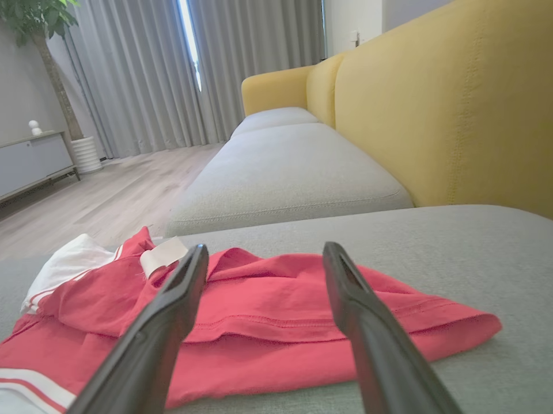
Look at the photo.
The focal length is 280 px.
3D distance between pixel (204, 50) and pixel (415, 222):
3.52m
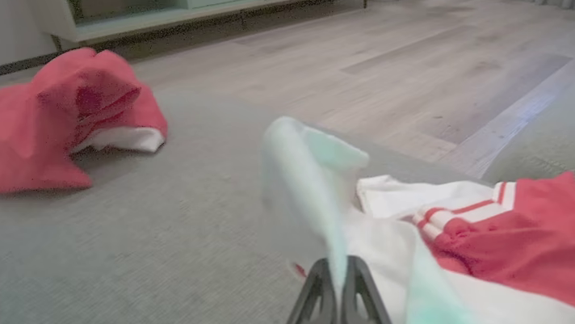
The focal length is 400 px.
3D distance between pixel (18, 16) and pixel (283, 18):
1.40m
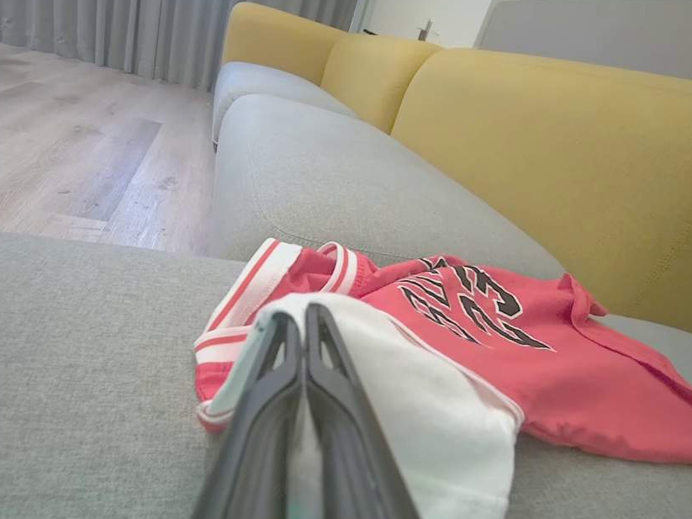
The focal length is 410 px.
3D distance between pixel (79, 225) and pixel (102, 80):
2.03m
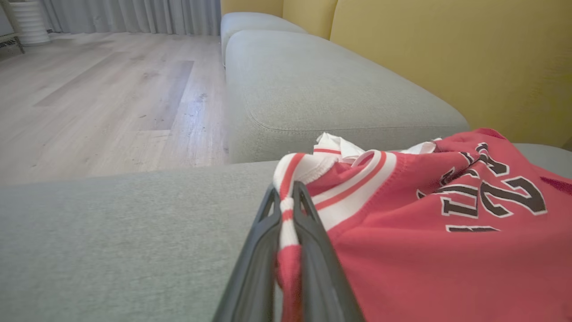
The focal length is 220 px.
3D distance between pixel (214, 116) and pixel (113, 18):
2.68m
